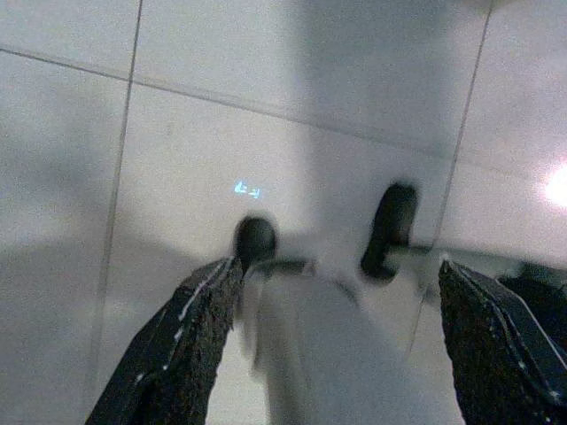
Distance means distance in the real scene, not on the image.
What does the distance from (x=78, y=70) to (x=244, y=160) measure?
27.3cm

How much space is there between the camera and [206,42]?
1.820ft

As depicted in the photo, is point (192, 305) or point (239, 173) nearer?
point (192, 305)

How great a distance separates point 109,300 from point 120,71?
35.6 centimetres

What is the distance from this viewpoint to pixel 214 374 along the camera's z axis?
0.330 ft

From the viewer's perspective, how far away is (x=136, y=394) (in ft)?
0.214

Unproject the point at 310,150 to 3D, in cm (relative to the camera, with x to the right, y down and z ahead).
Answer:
(3.6, -10.4, 61.3)

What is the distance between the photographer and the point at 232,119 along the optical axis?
57.6 centimetres

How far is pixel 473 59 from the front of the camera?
675 mm

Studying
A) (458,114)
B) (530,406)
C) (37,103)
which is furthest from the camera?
(458,114)

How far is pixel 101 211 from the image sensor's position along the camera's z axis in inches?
21.75

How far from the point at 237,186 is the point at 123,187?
0.176 meters

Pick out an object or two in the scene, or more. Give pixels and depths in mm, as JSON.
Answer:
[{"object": "tiled floor", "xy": [177, 133], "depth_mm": 560}]

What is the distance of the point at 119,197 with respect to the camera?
1.819 ft

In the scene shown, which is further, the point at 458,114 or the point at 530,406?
the point at 458,114

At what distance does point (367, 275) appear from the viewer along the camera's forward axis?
64.4 cm

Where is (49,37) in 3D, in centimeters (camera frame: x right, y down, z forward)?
(-34.0, -24.6, 50.4)

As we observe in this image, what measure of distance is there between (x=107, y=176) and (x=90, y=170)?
2.5 centimetres
